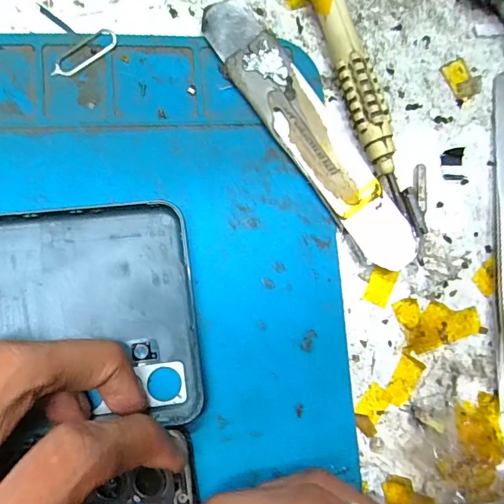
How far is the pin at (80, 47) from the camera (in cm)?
15.1
